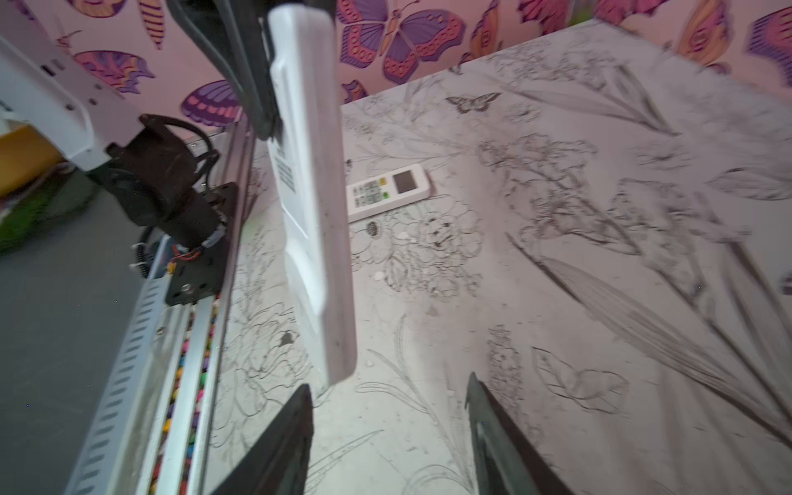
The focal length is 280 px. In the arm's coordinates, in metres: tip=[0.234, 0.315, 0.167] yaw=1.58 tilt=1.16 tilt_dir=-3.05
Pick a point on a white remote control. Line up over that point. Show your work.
White remote control: at (397, 188)
Going straight down, the gripper lands at: (425, 448)
Gap right in the image ≈ -0.011 m
Gap up in the image ≈ 0.259 m
Image right, in the arm's axes = (cos(yaw), sin(yaw)) = (cos(1.58), sin(1.58)) = (-0.009, 1.000)
Image up, in the arm's axes = (-sin(yaw), cos(yaw)) = (-1.000, -0.009)
Move = gap right × image right + gap up × image up = -0.011 × (-0.009, 1.000) + 0.259 × (-1.000, -0.009) = (-0.259, -0.013) m
New position = tip + move = (0.234, 0.315) + (-0.259, -0.013) = (-0.025, 0.302) m
Distance to move = √((-0.259)² + (-0.013)²) = 0.259 m
Lined up to begin with (within 0.02 m)? 0.259 ≥ 0.02, so no
